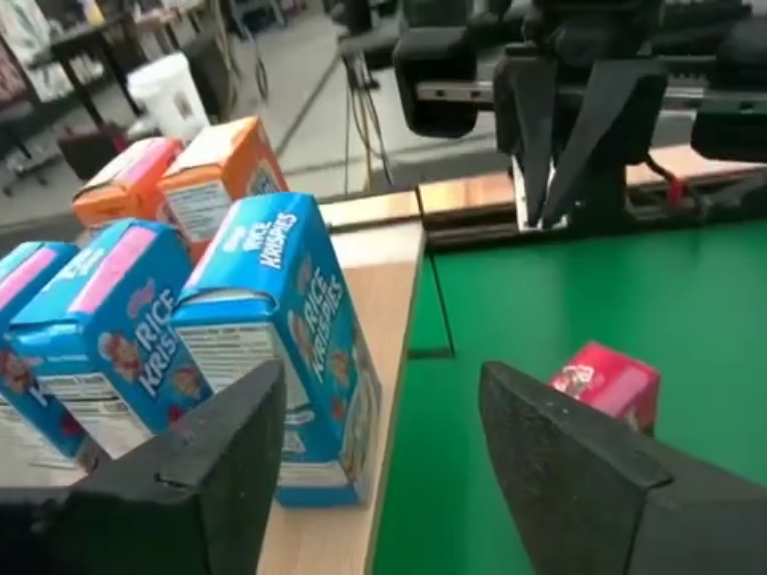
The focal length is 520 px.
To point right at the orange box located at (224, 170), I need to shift 71 millimeters to the left and 23 millimeters up.
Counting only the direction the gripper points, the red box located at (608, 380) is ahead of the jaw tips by 140 millimeters.
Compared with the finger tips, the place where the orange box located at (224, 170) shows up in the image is higher.
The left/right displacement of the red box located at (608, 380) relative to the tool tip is 130 millimeters to the right.
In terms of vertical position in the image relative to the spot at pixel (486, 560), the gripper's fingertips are further up.
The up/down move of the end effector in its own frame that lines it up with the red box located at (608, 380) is 80 millimeters down.
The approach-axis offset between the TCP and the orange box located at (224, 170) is 184 millimeters.
